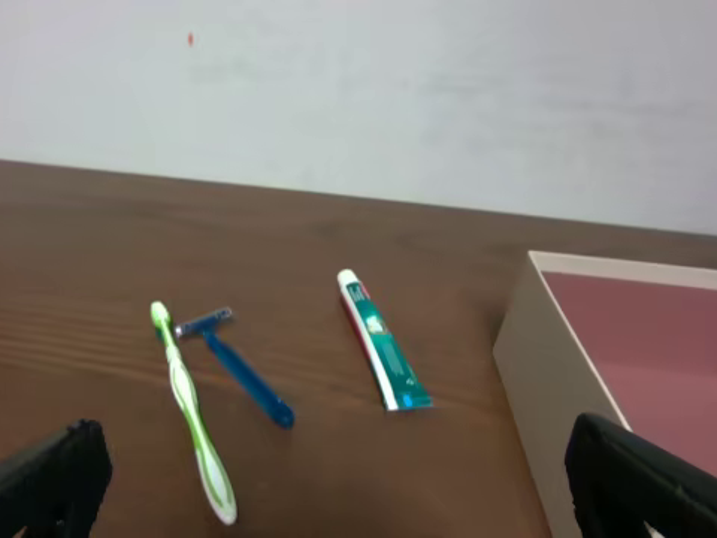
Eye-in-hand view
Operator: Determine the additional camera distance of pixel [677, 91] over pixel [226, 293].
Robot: 136 millimeters
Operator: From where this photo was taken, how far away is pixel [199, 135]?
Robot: 582 millimeters
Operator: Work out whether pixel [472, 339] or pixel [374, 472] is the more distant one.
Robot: pixel [472, 339]
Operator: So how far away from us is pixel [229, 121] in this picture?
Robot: 573 millimeters
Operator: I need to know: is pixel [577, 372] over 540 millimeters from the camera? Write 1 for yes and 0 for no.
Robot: 0
